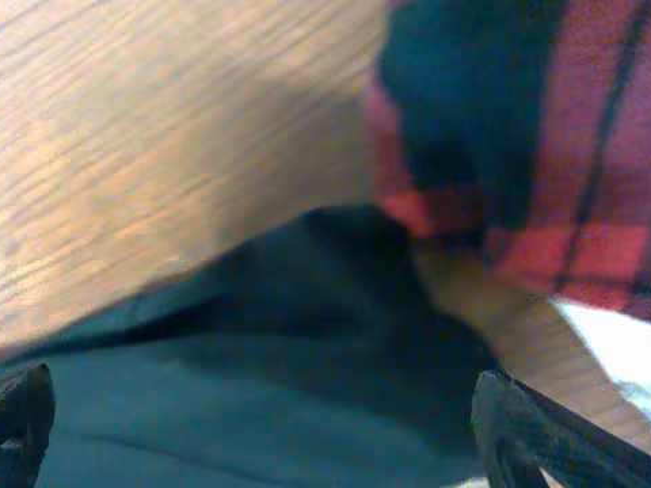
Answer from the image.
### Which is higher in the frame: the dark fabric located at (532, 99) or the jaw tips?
In the frame, the dark fabric located at (532, 99) appears higher than the jaw tips.

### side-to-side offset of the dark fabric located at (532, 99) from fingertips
The TCP must translate sideways to align with the dark fabric located at (532, 99), by 2.3 inches to the right.

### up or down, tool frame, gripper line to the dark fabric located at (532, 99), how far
To line the gripper up with the dark fabric located at (532, 99) in its own frame, it must move 2.4 inches up.

